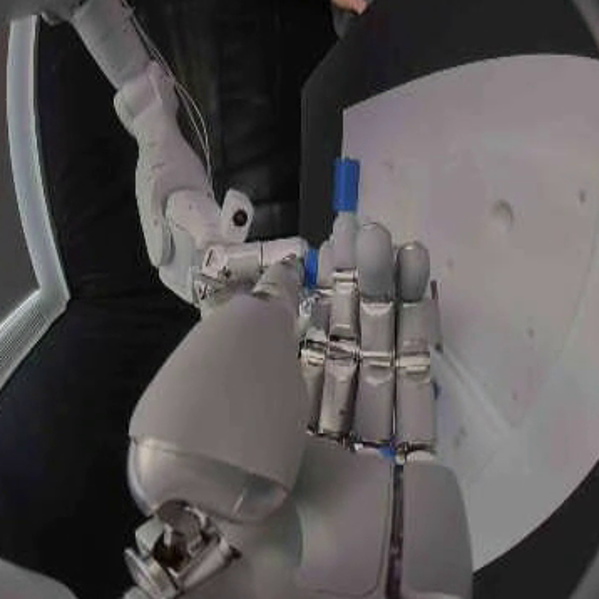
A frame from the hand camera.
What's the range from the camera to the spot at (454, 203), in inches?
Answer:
It's roughly 5in from the lens.
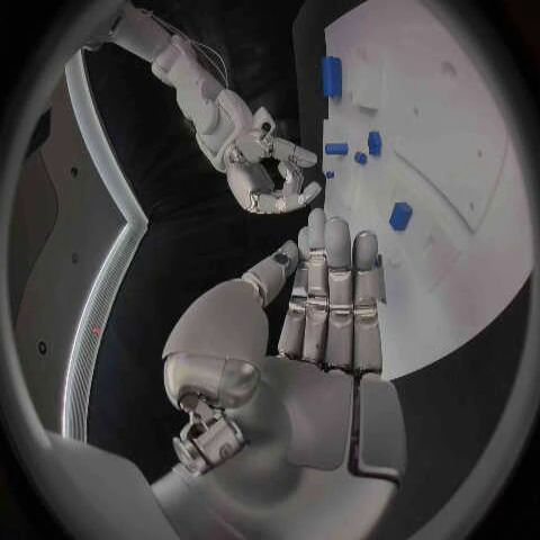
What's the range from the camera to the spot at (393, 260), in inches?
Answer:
It's roughly 6in from the lens.
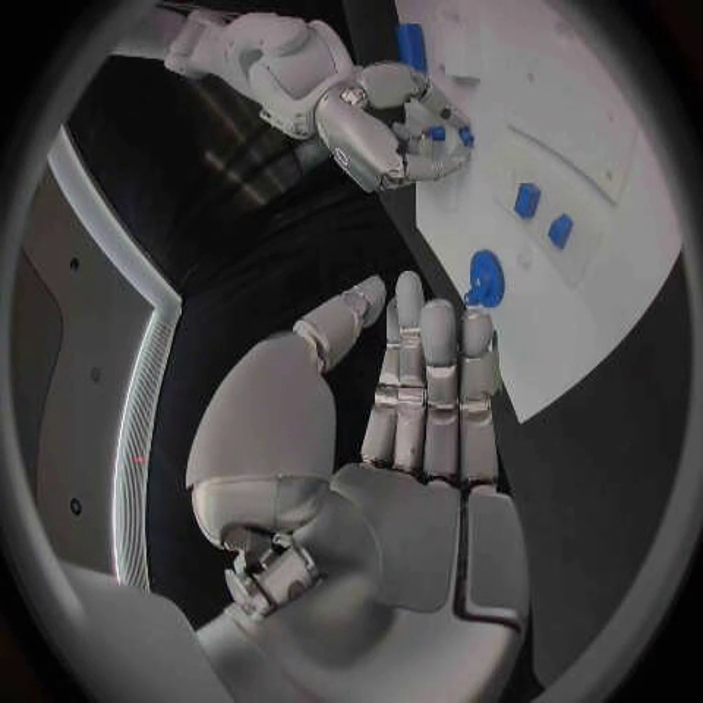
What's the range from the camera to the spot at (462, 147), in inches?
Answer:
It's roughly 6in from the lens.
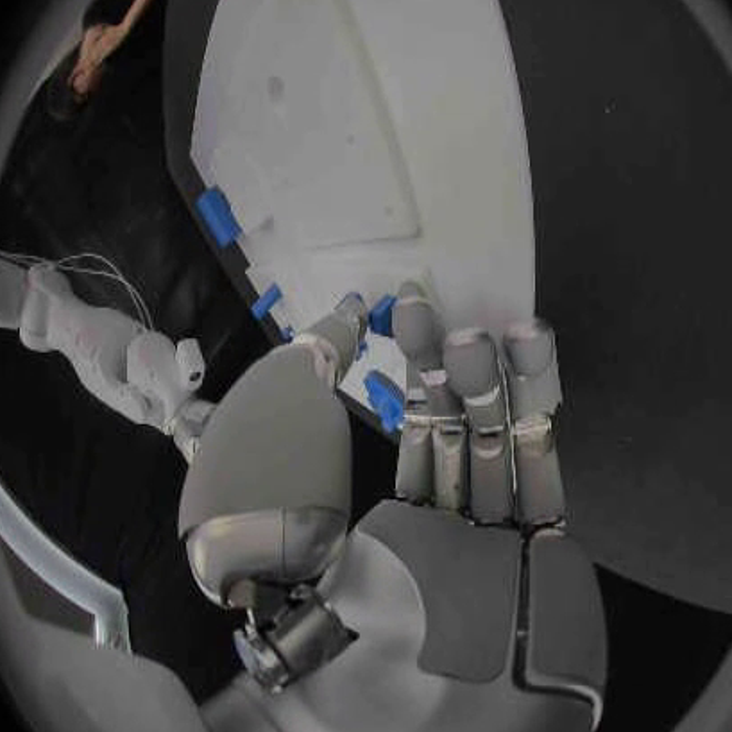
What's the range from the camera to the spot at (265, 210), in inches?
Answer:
It's roughly 7in from the lens.
